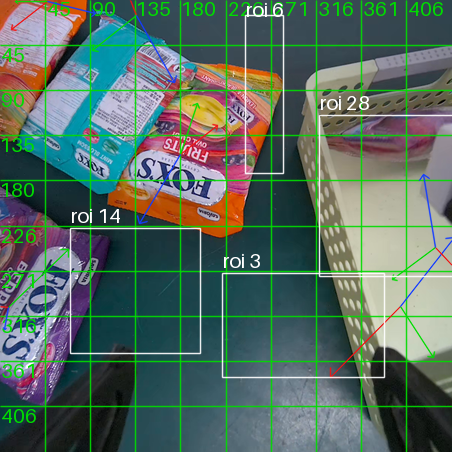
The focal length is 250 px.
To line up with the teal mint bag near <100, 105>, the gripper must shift left.
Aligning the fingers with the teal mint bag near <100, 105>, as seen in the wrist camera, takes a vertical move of 2.7in up.
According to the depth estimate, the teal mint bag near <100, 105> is 9.8in from the camera.
